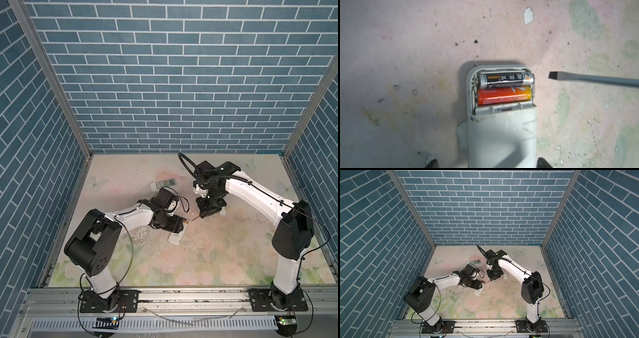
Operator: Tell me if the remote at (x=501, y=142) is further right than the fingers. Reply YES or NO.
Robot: YES
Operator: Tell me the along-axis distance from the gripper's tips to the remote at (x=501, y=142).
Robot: 7 millimeters
